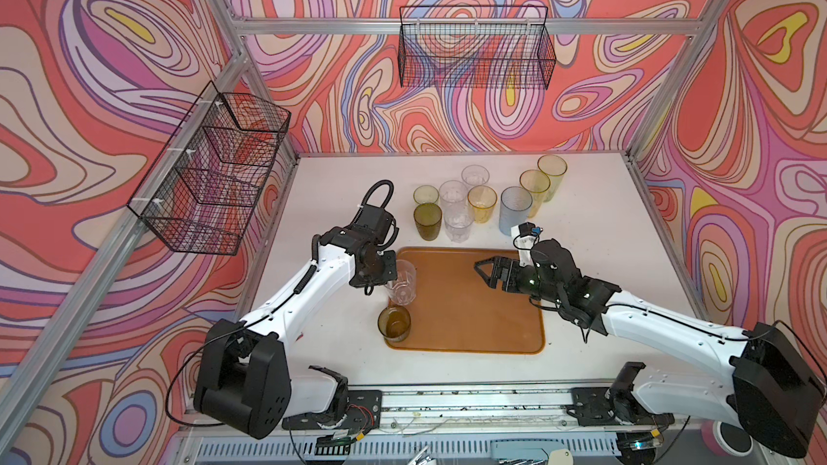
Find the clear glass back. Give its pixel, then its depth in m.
(473, 175), 1.125 m
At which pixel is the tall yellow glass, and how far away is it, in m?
(536, 182), 1.043 m
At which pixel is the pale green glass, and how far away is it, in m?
(422, 194), 1.038 m
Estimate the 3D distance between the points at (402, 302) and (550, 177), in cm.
51.2
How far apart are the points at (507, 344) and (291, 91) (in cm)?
92.9
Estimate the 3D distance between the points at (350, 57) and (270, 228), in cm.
57.0
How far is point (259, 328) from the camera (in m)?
0.435
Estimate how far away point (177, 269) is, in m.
0.744
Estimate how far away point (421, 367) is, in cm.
82.2
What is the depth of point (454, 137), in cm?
122.6
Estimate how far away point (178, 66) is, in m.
0.744
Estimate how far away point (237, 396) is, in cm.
42.0
